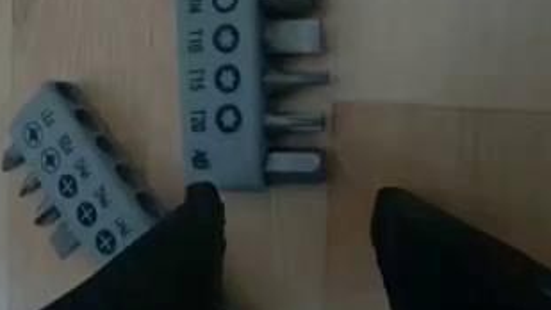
Is the spot at pixel column 164, row 0 in front of the spot at pixel column 494, row 294, as seen from the camera? Answer: No
Measure the straight-line distance from the spot at pixel column 480, row 255 to the spot at pixel column 241, row 166. Tell me briefly. Answer: Straight line: 5.2 cm.
How far away does the spot at pixel column 95, row 305 sit from the point where this was shot? Tell me briefly. Answer: Maybe 6.4 cm.
Between the spot at pixel column 480, row 255 and the spot at pixel column 291, row 48, which is further from where the shot was taken? Tell me briefly. Answer: The spot at pixel column 291, row 48.
How far does the camera sit from the spot at pixel column 241, row 166? Tell me briefly. Answer: I'd say 11.6 cm.
